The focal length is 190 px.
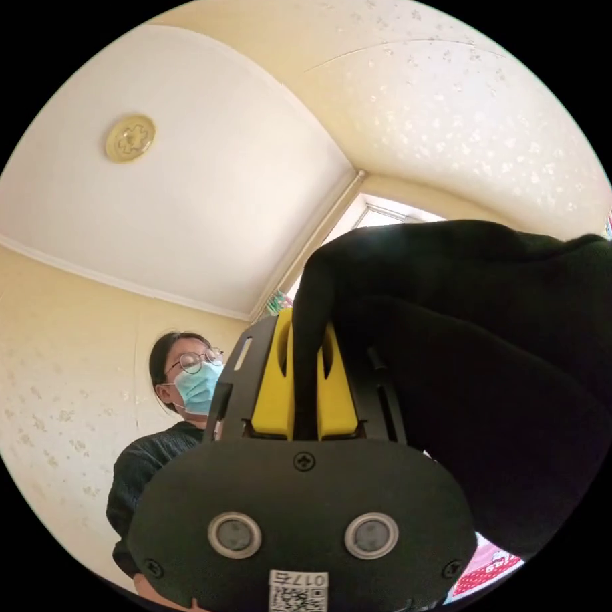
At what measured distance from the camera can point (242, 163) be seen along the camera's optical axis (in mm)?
1299

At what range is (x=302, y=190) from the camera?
176.8 centimetres

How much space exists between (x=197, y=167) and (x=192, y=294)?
123.9cm

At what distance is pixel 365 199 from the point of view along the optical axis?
6.191ft

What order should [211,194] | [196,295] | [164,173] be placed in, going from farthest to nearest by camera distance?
[196,295], [211,194], [164,173]

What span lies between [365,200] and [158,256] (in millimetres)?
2210

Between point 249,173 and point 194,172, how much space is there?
478 millimetres

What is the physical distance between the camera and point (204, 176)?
120.1 centimetres

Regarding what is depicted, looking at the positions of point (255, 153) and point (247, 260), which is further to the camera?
point (247, 260)

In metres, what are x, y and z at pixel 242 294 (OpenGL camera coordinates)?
(-0.751, 0.134, -2.128)

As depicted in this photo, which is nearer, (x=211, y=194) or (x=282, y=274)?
(x=211, y=194)

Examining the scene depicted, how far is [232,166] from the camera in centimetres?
127.1

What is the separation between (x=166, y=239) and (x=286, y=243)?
1.252 m

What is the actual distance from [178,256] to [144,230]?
0.408 m

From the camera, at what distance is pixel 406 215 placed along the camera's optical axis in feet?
5.275

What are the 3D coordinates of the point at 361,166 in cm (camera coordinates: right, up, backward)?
(61.9, 155.4, -170.0)

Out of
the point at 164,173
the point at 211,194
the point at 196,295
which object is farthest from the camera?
the point at 196,295

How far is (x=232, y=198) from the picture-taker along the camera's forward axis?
1.457 m

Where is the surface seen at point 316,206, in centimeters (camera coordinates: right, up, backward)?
(12.0, 114.0, -197.8)

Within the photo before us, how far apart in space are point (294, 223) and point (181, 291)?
141.6cm

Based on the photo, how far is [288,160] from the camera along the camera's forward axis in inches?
58.35

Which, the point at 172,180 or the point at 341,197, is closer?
the point at 172,180

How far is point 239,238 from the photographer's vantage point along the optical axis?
5.648 feet
